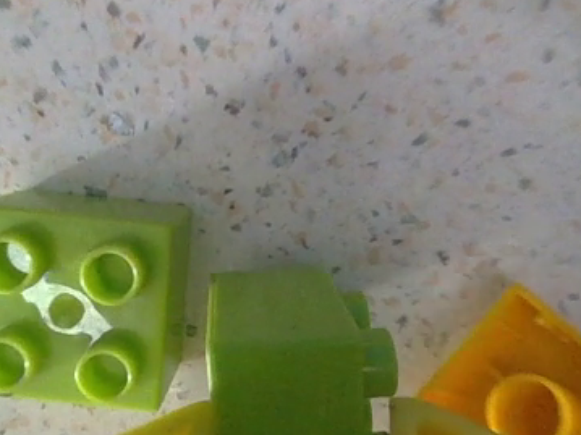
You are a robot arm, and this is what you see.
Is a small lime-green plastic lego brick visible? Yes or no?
Yes
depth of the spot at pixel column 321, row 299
About 10 cm
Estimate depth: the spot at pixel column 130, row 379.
About 10 cm
